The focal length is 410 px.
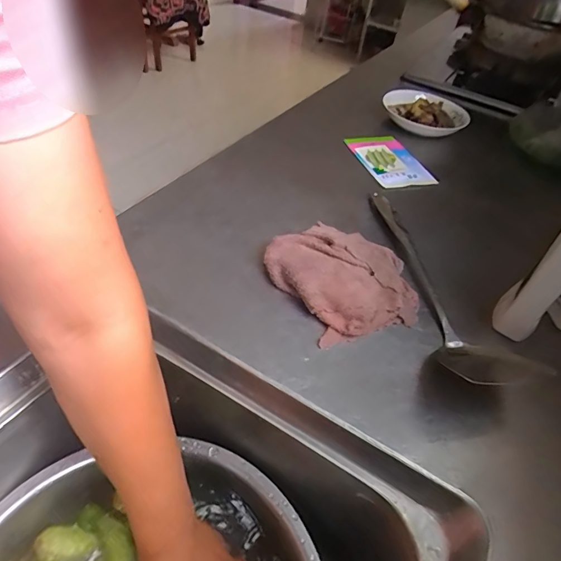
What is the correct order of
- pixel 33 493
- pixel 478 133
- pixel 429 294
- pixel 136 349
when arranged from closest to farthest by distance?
pixel 136 349 < pixel 33 493 < pixel 429 294 < pixel 478 133

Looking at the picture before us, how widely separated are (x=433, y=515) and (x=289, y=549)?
0.152m

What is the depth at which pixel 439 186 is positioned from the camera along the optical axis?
3.402ft

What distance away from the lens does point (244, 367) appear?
0.398 meters

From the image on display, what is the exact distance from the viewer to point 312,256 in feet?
1.546

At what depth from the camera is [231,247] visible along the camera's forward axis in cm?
52.1

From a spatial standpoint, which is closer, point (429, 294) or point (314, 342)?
point (314, 342)

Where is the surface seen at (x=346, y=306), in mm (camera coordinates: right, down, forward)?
(70, 28, 439)

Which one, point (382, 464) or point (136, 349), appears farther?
point (382, 464)

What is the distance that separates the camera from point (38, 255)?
224mm

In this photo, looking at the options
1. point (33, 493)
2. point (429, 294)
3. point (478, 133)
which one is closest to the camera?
point (33, 493)

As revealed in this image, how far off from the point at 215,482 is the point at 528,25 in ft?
3.539

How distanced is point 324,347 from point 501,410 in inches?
6.92

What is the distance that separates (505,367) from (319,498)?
230 mm

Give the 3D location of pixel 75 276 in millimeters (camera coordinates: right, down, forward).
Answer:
(-122, -2, 243)

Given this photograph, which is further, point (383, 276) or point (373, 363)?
point (383, 276)

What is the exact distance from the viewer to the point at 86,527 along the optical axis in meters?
0.419

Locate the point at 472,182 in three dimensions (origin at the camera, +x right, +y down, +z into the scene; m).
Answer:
(0.457, -0.233, 0.974)

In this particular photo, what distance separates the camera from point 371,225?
1.948ft

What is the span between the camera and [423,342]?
0.447 meters

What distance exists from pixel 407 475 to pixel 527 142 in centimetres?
71.3

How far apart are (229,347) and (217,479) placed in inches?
6.52

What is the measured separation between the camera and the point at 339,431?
371 mm
